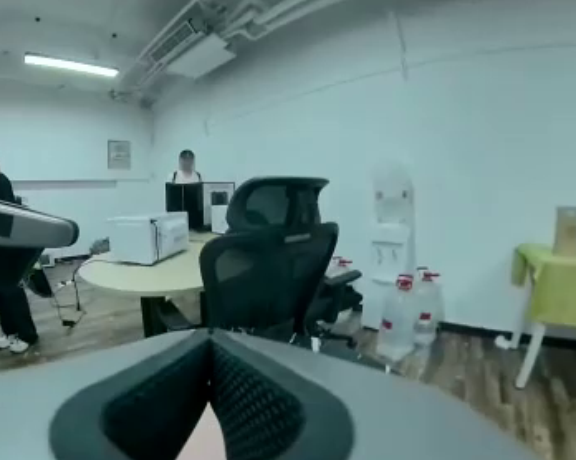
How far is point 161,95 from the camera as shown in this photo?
4010mm

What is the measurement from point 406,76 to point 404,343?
199.7 centimetres

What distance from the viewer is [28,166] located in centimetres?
255.8

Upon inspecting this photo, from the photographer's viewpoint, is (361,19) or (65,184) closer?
(361,19)

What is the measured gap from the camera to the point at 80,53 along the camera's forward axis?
7.203 ft

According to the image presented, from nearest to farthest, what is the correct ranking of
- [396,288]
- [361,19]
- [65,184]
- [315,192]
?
[315,192] < [396,288] < [361,19] < [65,184]

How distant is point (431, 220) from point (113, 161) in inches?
191.37

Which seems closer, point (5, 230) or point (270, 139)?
point (5, 230)

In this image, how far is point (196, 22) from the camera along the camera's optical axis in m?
2.08

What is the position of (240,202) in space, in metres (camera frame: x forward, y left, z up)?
(0.666, 0.124, 0.073)

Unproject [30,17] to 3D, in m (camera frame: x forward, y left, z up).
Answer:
(1.327, 2.834, 2.619)

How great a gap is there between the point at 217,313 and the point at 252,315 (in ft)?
0.44

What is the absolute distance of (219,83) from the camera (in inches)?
121.67

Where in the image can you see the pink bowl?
(204,449)

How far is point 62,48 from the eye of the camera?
1994 mm

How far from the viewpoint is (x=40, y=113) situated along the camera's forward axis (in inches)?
101.01

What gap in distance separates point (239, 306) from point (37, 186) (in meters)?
4.47

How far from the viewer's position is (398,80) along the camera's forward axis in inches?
76.34
